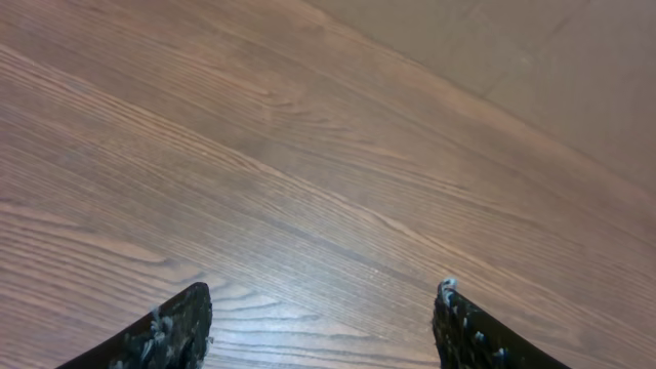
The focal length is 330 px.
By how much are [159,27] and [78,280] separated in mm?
372

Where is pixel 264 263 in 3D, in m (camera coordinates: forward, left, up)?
(0.396, 0.076, -0.094)

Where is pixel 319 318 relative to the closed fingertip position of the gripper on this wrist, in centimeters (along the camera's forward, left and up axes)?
(29.5, 1.1, -12.3)

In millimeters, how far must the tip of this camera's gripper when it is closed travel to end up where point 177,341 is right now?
39

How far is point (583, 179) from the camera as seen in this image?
0.717 meters

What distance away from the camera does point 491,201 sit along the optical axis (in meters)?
0.583

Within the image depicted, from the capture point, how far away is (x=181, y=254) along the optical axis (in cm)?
36.8

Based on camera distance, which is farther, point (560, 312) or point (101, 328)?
point (560, 312)

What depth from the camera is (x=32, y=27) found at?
16.69 inches

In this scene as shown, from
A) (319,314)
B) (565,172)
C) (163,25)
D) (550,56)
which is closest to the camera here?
(319,314)

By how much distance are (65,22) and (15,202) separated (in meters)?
0.264

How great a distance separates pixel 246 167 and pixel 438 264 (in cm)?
30.5

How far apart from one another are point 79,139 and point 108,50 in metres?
0.146

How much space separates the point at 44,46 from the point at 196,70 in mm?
180

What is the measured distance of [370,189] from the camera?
19.68 inches

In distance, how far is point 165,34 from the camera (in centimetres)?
49.3

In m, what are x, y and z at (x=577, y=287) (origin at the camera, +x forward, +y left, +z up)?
(0.564, -0.425, -0.176)

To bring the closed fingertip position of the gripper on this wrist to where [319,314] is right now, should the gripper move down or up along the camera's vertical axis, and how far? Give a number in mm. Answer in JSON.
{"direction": "down", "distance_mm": 119}

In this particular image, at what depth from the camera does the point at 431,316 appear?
1.452 feet

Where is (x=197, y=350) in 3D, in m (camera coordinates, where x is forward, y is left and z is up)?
(0.086, 0.034, -0.043)

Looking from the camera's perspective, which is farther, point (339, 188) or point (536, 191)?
point (536, 191)

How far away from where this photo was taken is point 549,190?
0.657 meters

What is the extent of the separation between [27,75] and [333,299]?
0.456 m

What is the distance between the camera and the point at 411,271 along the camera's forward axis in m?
0.463

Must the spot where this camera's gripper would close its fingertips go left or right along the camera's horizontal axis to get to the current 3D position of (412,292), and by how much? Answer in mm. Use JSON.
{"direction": "right", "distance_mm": 114}

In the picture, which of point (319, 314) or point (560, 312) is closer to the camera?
point (319, 314)

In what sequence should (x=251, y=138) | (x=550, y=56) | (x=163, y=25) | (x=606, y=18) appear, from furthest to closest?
(x=550, y=56) > (x=606, y=18) > (x=163, y=25) > (x=251, y=138)
